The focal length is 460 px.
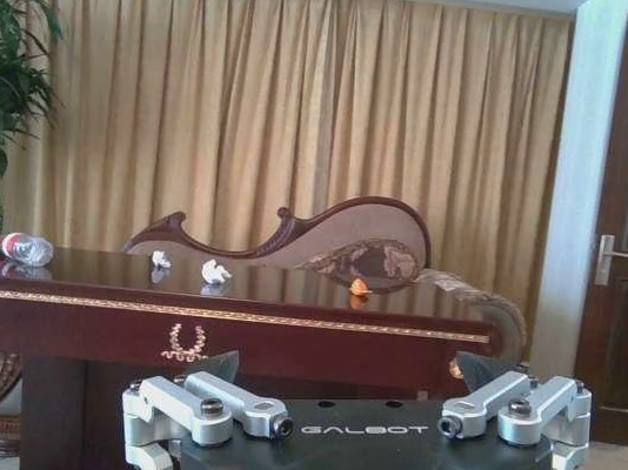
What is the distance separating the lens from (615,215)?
2.109 meters

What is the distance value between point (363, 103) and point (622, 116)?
4.793 ft

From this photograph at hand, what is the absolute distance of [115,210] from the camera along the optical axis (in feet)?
9.923

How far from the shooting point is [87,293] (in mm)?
882

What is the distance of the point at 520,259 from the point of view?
3101 mm

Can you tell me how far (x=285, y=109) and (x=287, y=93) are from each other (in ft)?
0.348

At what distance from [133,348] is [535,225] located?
2867 mm

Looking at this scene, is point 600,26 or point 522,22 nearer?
point 600,26

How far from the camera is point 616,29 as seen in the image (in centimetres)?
220.8

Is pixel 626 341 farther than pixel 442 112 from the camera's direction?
No

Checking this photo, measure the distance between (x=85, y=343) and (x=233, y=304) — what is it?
0.987ft

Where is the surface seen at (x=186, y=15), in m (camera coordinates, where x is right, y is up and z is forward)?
(-0.800, 1.380, 2.959)

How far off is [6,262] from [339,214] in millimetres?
1709

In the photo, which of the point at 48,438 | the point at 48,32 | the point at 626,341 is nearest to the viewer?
the point at 48,438

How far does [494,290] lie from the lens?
118.53 inches

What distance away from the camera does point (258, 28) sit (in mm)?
2975

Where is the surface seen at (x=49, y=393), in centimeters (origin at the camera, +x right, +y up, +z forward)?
(-75.8, -45.5, 131.4)

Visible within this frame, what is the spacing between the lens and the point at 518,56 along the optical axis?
9.928ft

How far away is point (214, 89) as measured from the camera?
9.663 ft

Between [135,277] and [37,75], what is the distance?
197.6 cm

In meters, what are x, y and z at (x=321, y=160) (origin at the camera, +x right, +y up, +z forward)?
(0.052, 0.481, 2.994)

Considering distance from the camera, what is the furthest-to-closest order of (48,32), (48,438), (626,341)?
(48,32)
(626,341)
(48,438)
